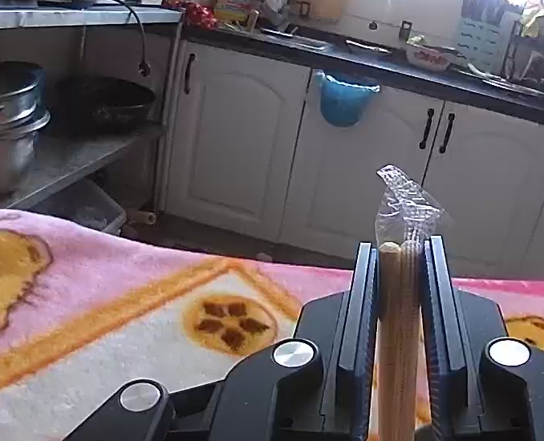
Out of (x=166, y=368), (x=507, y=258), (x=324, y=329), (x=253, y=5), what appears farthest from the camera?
(x=253, y=5)

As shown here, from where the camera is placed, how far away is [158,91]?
4.952 ft

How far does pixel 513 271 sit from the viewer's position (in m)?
1.54

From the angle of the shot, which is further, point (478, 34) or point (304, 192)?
point (478, 34)

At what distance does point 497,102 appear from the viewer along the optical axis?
1.35 m

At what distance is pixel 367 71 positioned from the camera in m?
1.38

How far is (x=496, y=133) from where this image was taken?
1.38m

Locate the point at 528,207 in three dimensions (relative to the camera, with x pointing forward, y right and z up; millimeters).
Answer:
(1443, 817, 27)

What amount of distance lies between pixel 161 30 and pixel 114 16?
0.42 metres

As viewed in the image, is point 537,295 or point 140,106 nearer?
point 537,295

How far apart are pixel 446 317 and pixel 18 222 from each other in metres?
0.54

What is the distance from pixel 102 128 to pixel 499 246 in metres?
1.28

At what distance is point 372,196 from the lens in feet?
5.04

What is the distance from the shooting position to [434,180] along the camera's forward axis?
57.98 inches

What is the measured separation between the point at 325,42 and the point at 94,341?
1650 mm

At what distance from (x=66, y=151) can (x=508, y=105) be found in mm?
1256

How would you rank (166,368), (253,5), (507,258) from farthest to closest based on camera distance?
(253,5) > (507,258) > (166,368)

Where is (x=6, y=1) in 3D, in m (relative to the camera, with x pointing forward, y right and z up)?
(0.669, -0.458, 0.323)

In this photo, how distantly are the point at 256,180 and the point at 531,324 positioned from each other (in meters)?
1.16

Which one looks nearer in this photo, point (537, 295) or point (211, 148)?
point (537, 295)

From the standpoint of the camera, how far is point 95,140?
126.9 centimetres

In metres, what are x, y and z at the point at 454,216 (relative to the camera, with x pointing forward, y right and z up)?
(1.508, 0.579, 0.005)

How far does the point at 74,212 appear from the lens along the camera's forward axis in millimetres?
1197
